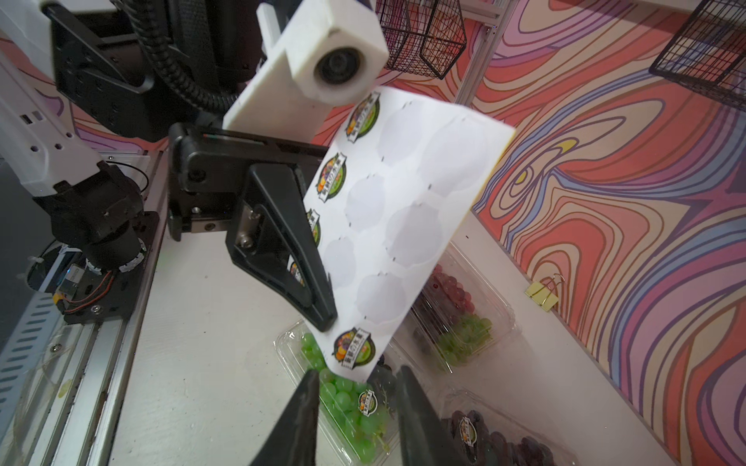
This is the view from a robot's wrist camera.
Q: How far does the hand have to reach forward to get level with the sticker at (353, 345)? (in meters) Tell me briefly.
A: 0.024 m ahead.
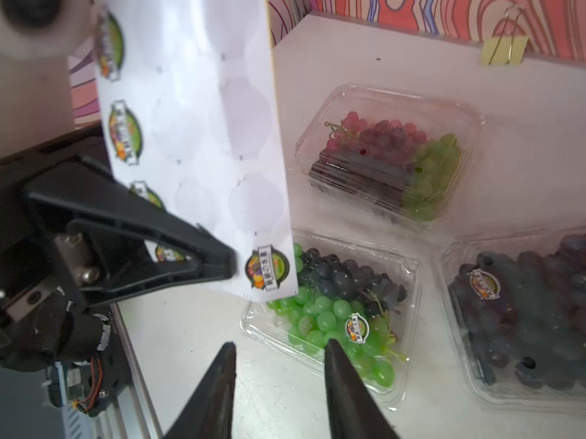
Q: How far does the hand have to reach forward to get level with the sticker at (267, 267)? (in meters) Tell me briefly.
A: 0.027 m ahead.
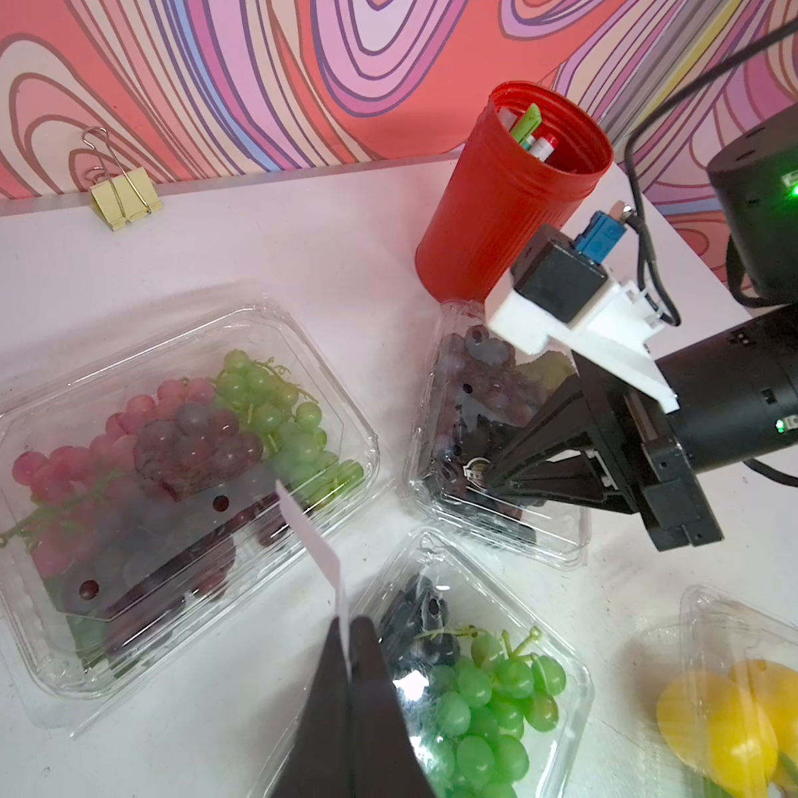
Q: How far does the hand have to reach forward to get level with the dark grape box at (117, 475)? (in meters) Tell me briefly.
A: 0.145 m ahead.
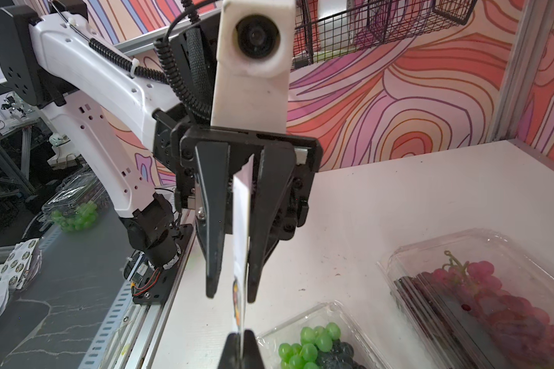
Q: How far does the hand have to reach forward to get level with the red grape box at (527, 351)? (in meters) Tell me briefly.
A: 0.106 m ahead.
